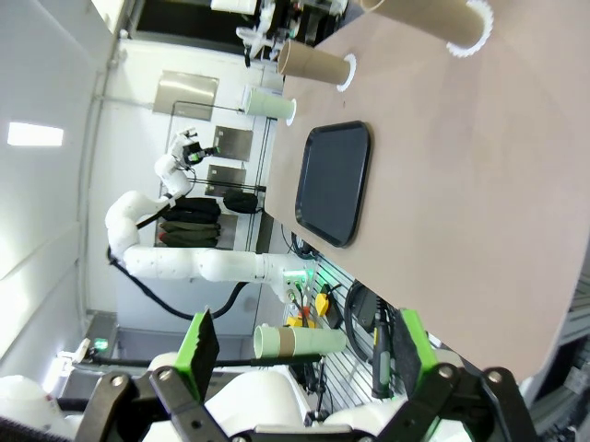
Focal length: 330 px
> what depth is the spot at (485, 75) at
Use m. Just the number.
0.35
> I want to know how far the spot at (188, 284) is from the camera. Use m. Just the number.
4.17
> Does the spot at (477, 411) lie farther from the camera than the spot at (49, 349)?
No.
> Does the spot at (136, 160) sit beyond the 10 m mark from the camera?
No.
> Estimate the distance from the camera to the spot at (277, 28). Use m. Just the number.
2.93
